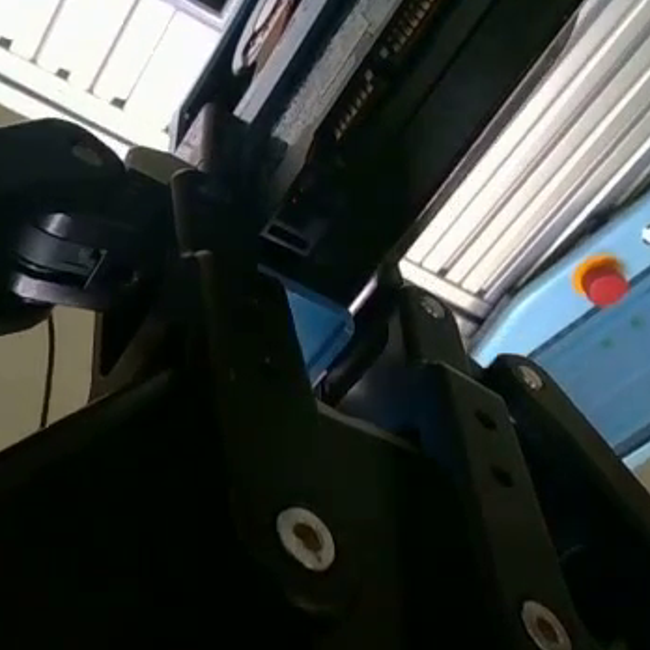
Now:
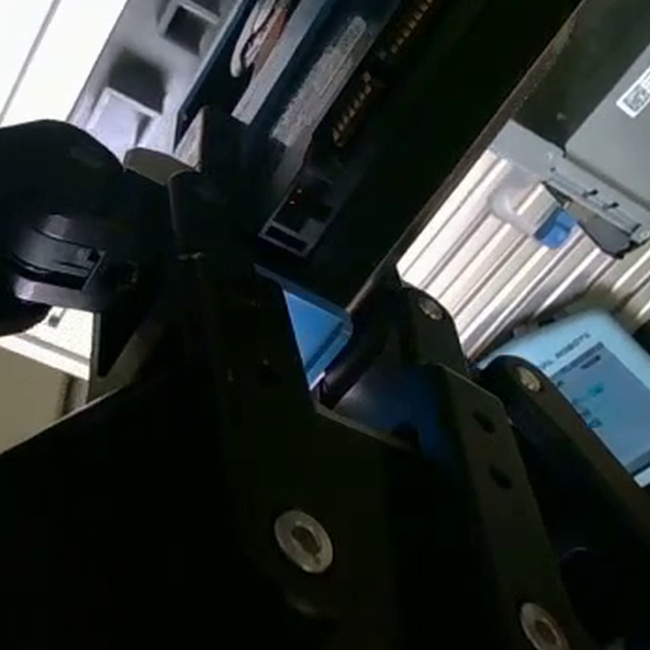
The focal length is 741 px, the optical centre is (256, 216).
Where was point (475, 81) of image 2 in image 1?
moved
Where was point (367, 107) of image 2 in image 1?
moved
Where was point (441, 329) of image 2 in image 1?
on the gripper
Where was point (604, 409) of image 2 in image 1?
out of view
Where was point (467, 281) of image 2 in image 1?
[647, 86]
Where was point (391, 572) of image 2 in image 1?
on the gripper
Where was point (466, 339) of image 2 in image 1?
[637, 162]
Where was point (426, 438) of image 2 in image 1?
on the gripper
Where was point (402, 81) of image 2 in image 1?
moved
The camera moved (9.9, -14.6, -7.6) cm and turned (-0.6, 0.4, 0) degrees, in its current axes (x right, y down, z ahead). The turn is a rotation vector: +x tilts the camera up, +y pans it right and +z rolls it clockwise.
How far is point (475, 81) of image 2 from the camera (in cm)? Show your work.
Match in image 1: it moved, so can't triangulate
Depth by eye ≈ 11.2 cm
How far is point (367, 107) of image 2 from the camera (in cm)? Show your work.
Match in image 1: it moved, so can't triangulate
Depth by eye ≈ 11.7 cm
